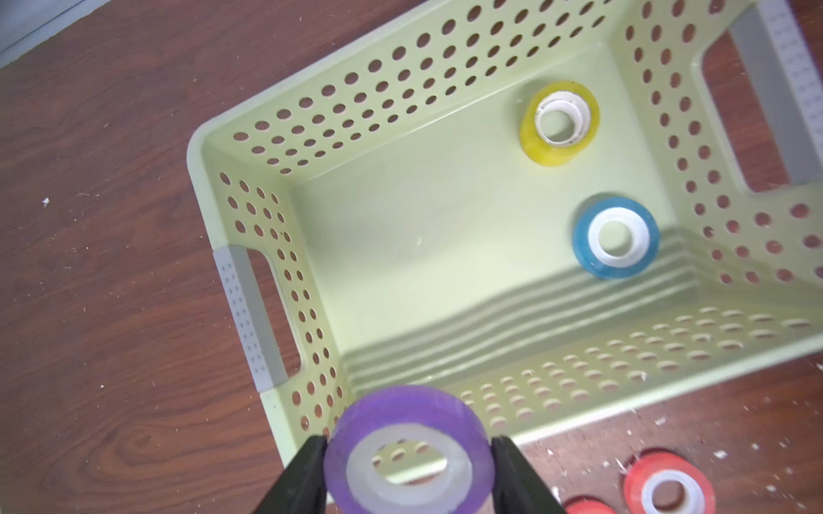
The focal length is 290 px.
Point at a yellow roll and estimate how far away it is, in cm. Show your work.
Pixel: (564, 97)
Opposite edges: (533, 98), (583, 148)
Size in pixels = √((583 − 533)² + (148 − 98)²) = 71 px
Real size ≈ 4.9 cm
Distance from the camera = focal length × real size / size in pixels = 290 × 4.9 / 71 = 20.0 cm
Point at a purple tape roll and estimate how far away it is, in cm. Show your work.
Pixel: (367, 489)
Opposite edges: (326, 449), (490, 449)
Size in pixels = 490 − 326 = 164 px
Real size ≈ 4.7 cm
Distance from the camera = focal length × real size / size in pixels = 290 × 4.7 / 164 = 8.3 cm
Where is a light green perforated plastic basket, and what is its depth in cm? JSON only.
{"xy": [367, 172], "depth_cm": 23.7}
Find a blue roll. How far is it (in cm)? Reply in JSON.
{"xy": [618, 209], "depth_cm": 21.1}
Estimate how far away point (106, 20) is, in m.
0.29
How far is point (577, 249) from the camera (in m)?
0.22
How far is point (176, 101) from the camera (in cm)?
27.4
